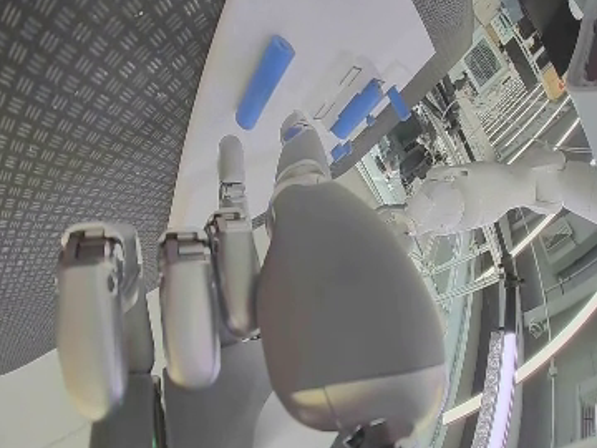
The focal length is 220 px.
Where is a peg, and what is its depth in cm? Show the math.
Position in the image: (264, 83)
Edge pixels: (242, 126), (285, 40)
Apparent size = sqrt((285 - 242)^2 + (126 - 40)^2) = 96 px
Physical size ≈ 4.9 cm
Depth = focal length * physical size / apparent size = 220 * 4.9 / 96 = 11.2 cm
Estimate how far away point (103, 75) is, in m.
0.07
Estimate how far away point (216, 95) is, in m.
0.12
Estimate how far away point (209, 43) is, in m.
0.10
